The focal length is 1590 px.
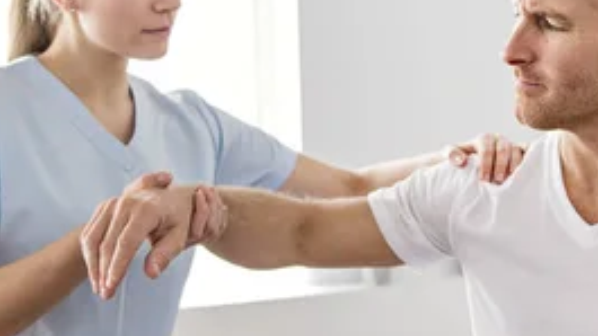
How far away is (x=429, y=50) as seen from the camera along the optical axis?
11.8 feet

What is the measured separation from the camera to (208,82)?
3704 mm

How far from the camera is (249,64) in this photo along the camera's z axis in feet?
12.2

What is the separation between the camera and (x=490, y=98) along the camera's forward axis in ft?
12.0

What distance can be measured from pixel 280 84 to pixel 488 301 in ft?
6.07

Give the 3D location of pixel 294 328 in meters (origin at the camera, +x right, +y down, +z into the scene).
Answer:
(-0.01, 0.35, 3.50)

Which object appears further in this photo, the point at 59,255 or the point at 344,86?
the point at 344,86

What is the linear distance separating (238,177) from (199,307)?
1113mm

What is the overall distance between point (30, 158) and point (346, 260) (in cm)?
41

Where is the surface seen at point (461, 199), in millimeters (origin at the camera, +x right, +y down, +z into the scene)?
(197, 38, 1927)

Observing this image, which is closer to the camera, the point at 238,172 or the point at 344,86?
the point at 238,172

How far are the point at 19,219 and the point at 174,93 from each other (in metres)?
0.40

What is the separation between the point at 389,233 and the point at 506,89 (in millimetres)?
1715

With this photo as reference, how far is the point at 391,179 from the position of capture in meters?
2.35

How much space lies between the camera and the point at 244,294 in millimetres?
3528

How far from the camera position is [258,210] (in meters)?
2.01

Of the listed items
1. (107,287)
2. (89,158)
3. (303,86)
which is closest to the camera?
(107,287)

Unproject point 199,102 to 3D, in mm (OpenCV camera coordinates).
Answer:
(-139, -92, 2250)

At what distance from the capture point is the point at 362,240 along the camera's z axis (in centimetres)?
202

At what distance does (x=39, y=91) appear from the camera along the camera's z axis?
1.99m

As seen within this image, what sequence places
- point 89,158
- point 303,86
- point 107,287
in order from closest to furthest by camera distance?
point 107,287 → point 89,158 → point 303,86

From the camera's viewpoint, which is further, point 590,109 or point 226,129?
point 226,129

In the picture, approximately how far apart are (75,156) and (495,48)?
182 centimetres
